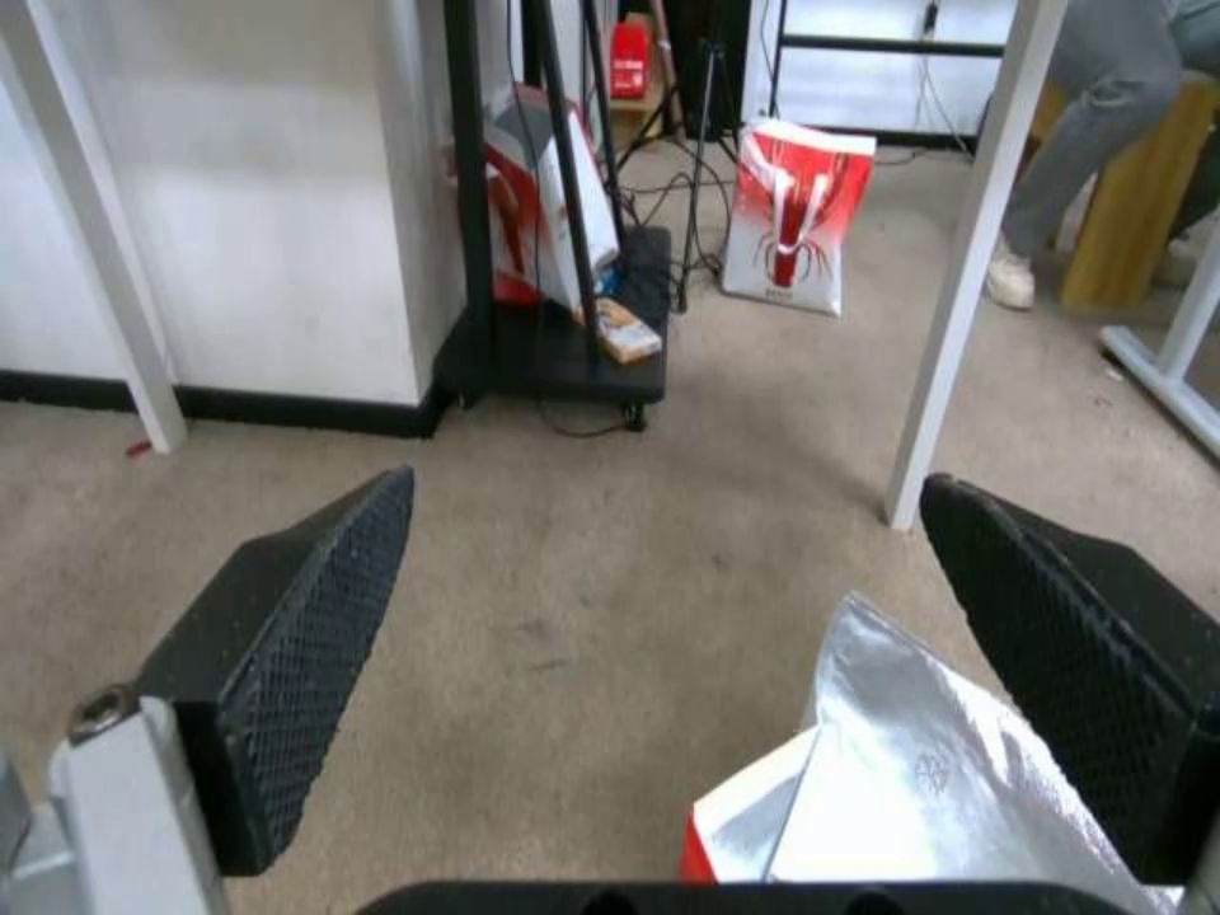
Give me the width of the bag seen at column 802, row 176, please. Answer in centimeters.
Around 26 cm, I'd say.

